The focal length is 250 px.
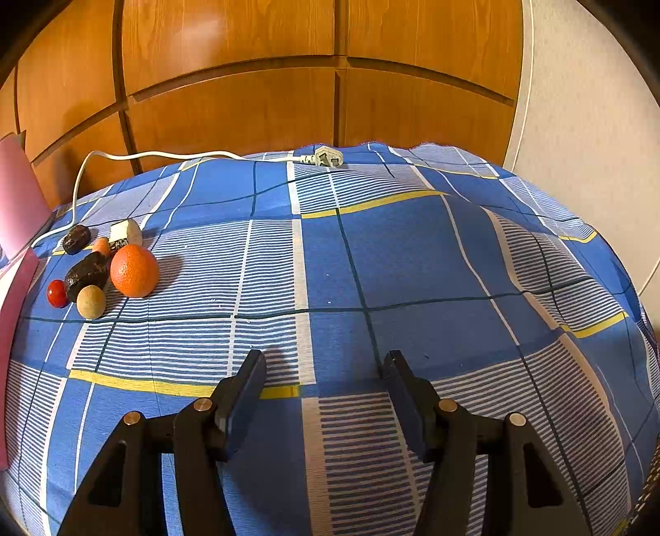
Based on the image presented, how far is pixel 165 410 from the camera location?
0.322 ft

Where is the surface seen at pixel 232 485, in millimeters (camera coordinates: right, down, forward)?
(-39, 83, 78)

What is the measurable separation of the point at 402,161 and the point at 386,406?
1.119ft

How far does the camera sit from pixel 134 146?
314mm

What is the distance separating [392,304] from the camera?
151 mm

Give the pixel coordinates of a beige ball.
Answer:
(91, 302)

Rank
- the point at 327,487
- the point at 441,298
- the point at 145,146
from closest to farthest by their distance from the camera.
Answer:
1. the point at 327,487
2. the point at 441,298
3. the point at 145,146

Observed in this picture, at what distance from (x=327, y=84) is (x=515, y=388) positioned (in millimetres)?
448

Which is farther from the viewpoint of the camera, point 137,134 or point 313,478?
point 137,134

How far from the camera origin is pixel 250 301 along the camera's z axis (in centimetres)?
15.1

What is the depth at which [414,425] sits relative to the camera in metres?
0.070

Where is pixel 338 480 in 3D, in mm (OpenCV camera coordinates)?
(5, 79, 82)

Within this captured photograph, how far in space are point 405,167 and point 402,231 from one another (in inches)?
7.02

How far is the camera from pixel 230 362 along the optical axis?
0.122m

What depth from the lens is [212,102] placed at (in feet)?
0.988

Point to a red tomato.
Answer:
[57,293]

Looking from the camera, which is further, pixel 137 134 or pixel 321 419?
pixel 137 134

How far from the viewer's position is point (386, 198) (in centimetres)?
21.2

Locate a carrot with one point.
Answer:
(101, 245)

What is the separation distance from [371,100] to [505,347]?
41.2 cm

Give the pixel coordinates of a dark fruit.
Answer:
[88, 275]
